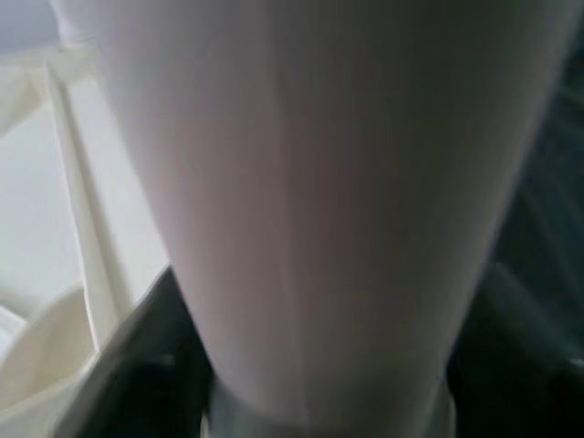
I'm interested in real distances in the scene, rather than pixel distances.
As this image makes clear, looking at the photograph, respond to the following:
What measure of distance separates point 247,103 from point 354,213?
0.069 feet

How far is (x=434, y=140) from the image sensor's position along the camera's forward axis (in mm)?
49

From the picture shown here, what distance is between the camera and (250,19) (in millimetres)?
45

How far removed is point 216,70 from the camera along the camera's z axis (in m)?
0.049

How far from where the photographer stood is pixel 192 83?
0.051 metres

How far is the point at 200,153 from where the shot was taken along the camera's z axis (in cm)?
5.5

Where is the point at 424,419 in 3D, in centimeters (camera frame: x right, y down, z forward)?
(2.3, 3.6, 6.4)

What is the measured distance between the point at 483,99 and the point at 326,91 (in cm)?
2.1

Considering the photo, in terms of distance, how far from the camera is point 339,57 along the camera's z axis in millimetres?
45

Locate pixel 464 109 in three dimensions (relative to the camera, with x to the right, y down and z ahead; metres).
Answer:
(0.022, -0.014, 0.048)

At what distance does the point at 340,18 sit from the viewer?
4.3cm

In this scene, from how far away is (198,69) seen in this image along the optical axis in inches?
1.95

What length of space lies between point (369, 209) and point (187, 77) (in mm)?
31

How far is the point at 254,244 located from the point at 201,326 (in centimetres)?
1.7

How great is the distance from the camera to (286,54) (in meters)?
0.046

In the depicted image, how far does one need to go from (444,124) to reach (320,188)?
0.018 metres

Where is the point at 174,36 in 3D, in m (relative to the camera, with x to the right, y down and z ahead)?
(-0.015, -0.023, 0.048)
